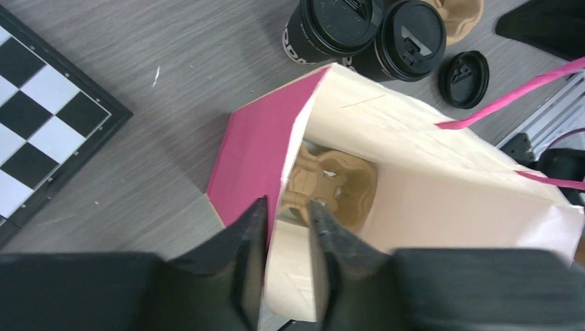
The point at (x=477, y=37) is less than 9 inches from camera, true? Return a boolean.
False
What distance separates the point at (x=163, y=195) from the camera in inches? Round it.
~14 inches
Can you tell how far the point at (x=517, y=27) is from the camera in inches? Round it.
~9 inches
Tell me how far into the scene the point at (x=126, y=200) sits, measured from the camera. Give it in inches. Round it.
~14 inches
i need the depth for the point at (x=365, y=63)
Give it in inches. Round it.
~14 inches
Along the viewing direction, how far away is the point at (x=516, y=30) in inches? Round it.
~9 inches
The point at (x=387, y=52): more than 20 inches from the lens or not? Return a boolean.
False
